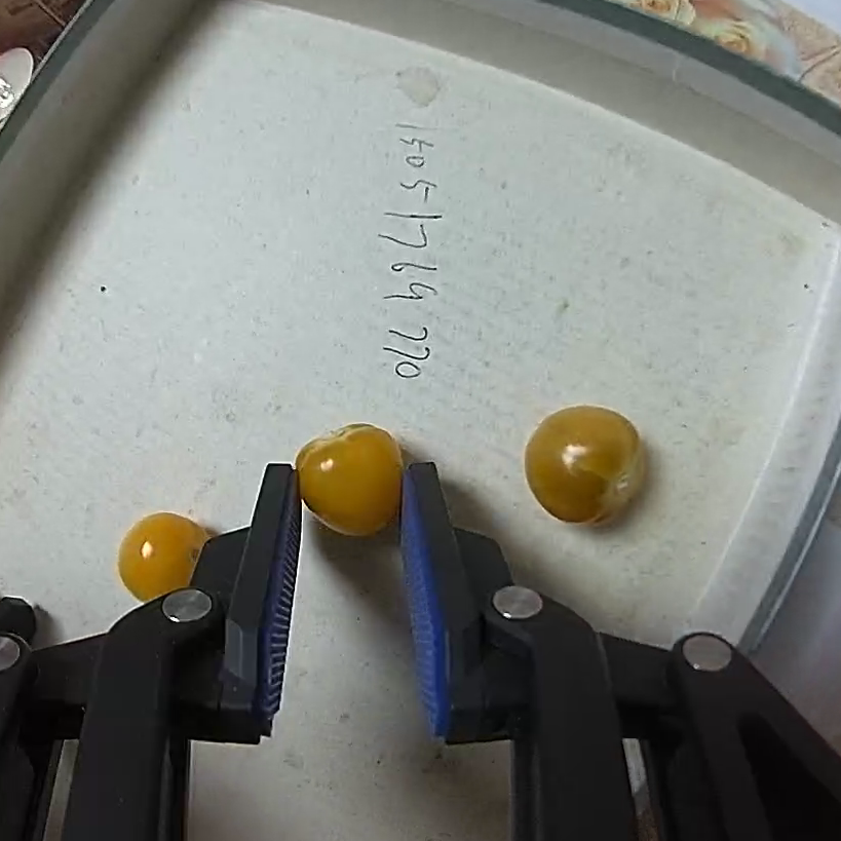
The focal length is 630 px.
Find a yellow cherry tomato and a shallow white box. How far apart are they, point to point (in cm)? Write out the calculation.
Yellow cherry tomato: pixel (350, 476), depth ≈ 11.6 cm
Shallow white box: pixel (258, 200), depth ≈ 16.0 cm
Offset in the image plane ≈ 6.5 cm
Depth offset = 16.0 - 11.6 = 4.4 cm
Total distance = √(offset in the image plane² + depth offset²) = √(6.5² + 4.4²) = 7.8 cm
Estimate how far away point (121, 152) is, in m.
0.179
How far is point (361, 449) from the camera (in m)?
0.118
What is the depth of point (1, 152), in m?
0.155
